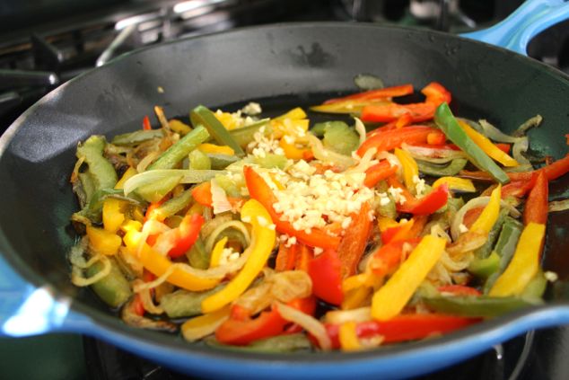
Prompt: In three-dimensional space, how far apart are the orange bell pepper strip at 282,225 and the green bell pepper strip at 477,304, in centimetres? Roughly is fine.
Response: 11 centimetres

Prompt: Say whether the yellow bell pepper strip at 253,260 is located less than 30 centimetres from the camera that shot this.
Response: no

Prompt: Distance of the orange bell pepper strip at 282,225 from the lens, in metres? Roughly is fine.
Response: 0.48 metres

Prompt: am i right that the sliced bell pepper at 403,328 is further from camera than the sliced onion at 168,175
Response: no

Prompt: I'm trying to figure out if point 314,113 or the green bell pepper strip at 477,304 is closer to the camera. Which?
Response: the green bell pepper strip at 477,304

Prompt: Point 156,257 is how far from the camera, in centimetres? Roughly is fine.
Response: 45 centimetres

